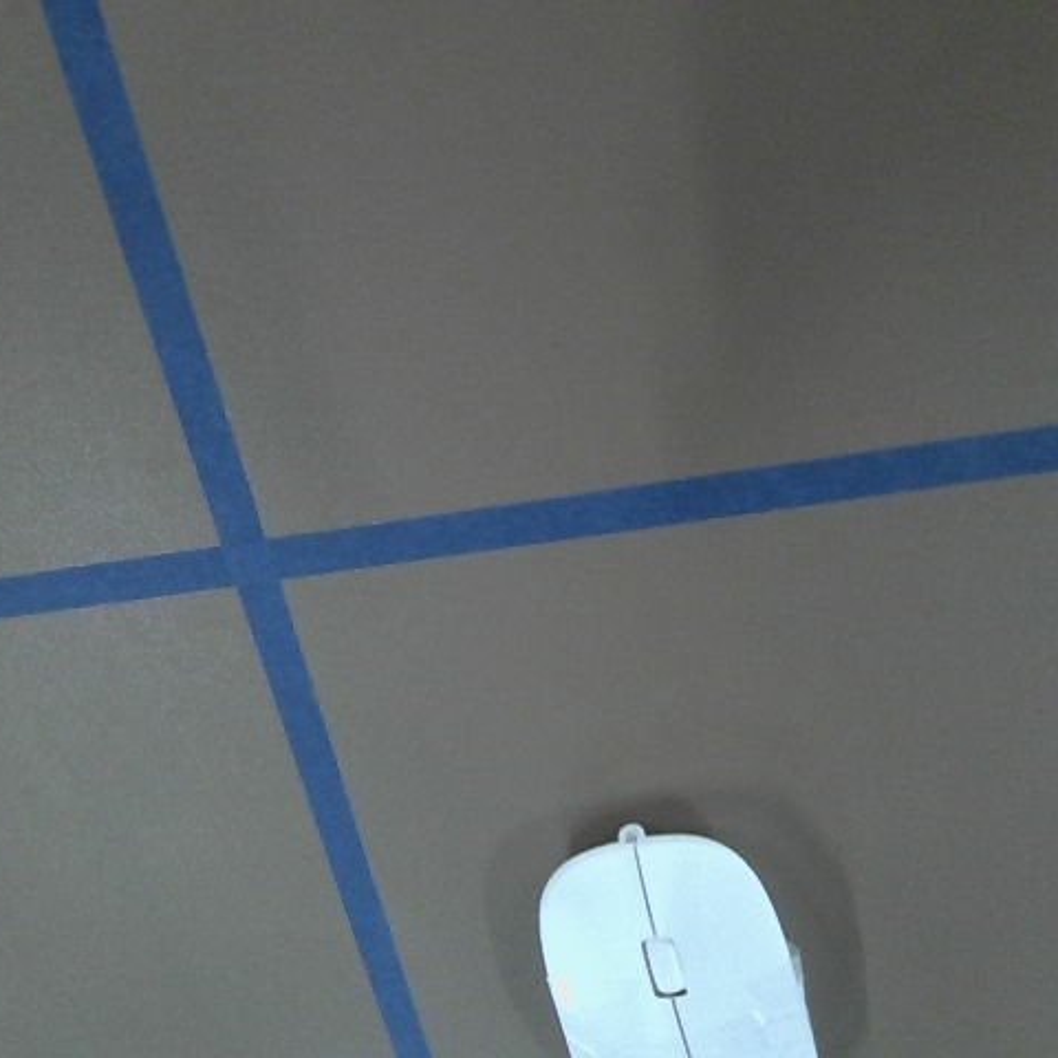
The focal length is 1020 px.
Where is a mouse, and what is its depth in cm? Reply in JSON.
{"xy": [668, 957], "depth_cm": 24.3}
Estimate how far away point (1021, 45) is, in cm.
17.3
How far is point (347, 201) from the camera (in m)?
0.191
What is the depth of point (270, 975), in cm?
28.6
